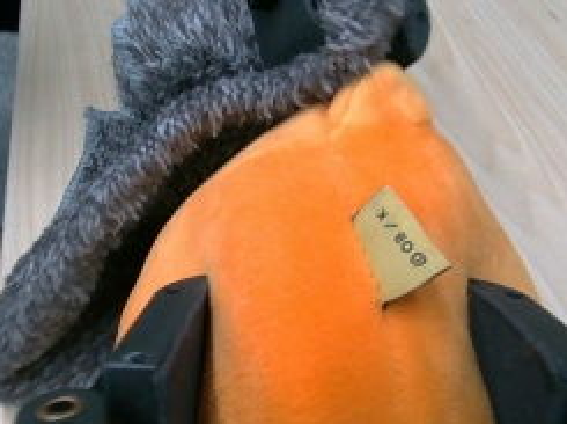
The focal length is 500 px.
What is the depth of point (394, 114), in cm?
11.4
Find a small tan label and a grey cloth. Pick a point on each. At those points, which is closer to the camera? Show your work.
Small tan label: pixel (408, 260), depth: about 8.3 cm
Grey cloth: pixel (202, 98), depth: about 13.0 cm
Comparison: 8.3 < 13.0
Closer to the camera: small tan label
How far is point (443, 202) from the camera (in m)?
0.09
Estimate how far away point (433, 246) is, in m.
0.08
